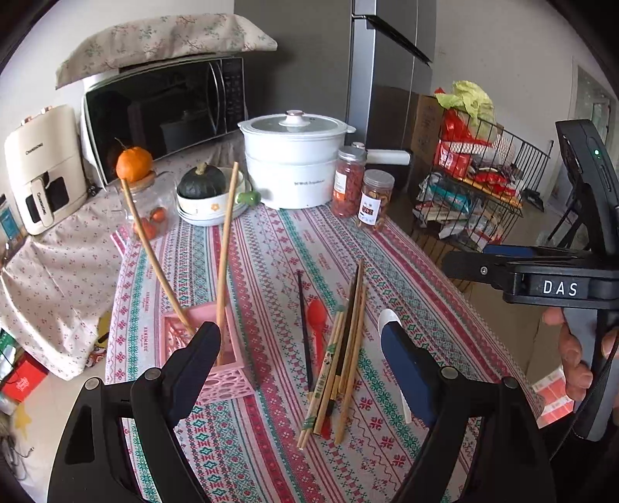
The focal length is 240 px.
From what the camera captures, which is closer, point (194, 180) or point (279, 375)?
point (279, 375)

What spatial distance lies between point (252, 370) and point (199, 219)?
318mm

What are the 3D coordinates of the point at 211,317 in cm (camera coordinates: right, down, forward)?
(-9.5, 5.8, 23.1)

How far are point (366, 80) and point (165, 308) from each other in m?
0.728

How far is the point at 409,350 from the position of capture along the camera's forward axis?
0.280 ft

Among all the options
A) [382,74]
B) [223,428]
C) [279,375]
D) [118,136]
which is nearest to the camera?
[223,428]

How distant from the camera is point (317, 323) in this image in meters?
0.320

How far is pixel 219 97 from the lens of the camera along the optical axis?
1.714 ft

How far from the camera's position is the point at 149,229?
434 millimetres

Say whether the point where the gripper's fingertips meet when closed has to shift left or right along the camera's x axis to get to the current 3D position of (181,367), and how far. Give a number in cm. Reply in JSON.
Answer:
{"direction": "left", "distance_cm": 4.5}

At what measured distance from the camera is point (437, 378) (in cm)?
6.8

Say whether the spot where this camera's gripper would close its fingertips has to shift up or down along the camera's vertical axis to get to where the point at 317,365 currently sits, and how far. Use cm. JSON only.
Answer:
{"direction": "down", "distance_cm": 9.6}

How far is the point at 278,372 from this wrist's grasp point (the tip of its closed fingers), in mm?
177

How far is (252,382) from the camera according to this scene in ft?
0.856

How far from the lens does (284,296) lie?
359 mm

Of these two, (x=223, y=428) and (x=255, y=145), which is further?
(x=255, y=145)

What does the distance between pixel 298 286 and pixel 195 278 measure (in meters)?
0.177

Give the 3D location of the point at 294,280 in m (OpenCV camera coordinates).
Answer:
(-0.013, 0.031, 0.385)

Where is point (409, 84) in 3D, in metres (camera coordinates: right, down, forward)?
(0.451, -0.743, 0.715)

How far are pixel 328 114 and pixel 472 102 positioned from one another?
45.4cm

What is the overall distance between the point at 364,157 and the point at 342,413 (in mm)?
429

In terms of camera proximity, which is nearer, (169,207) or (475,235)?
(169,207)

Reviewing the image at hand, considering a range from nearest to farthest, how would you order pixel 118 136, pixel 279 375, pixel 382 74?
pixel 279 375 < pixel 118 136 < pixel 382 74

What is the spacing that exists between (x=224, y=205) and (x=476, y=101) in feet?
1.954

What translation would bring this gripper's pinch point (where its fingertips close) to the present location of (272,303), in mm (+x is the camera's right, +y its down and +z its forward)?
(-44, 29, 219)

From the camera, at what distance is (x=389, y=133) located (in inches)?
29.75

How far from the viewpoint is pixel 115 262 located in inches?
21.36
